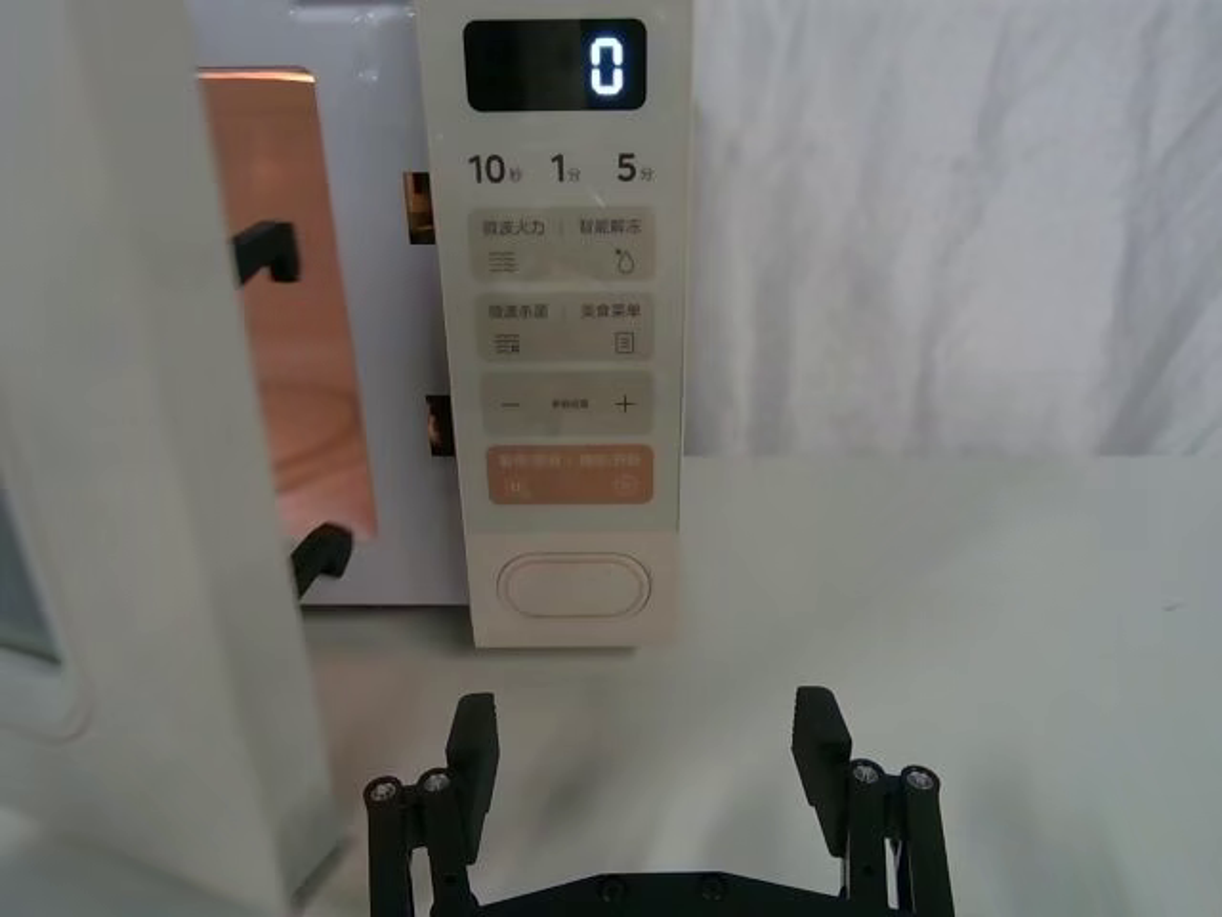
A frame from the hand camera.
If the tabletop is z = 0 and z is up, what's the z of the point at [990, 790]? around 0.000 m
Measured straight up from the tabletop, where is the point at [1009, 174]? around 0.175 m
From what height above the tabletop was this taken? around 0.201 m
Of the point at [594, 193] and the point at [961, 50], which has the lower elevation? the point at [594, 193]
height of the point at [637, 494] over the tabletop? around 0.081 m
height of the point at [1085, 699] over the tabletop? around 0.000 m
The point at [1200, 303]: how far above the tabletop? around 0.089 m
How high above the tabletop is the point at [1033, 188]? around 0.166 m
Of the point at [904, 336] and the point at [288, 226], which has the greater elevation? the point at [288, 226]
